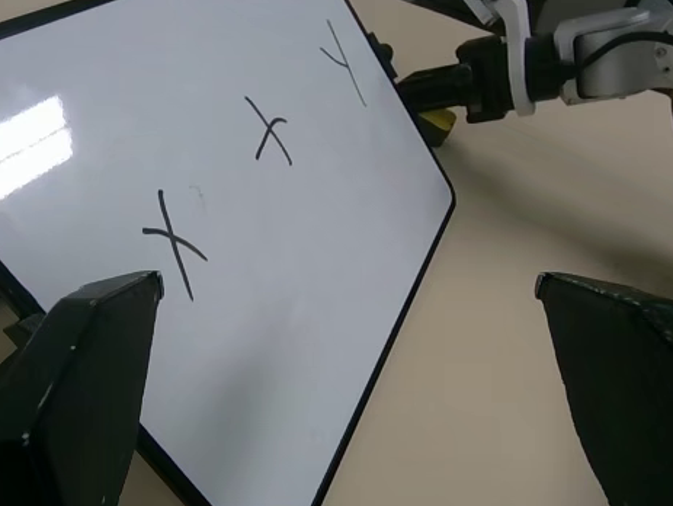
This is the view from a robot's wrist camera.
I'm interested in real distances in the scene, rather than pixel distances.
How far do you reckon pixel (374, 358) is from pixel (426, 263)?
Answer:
Around 8.6 cm, point to point.
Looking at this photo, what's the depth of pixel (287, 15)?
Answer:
29.5 cm, roughly.
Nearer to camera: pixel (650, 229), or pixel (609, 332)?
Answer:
It's pixel (609, 332).
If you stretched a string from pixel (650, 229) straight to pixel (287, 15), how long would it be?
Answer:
Just about 31.7 cm.
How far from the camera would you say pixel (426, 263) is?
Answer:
I'd say 33.8 cm.
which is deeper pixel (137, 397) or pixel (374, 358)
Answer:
pixel (374, 358)
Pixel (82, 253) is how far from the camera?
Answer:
Roughly 17.0 cm from the viewpoint.
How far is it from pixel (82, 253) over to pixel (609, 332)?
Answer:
Looks like 14.4 cm.
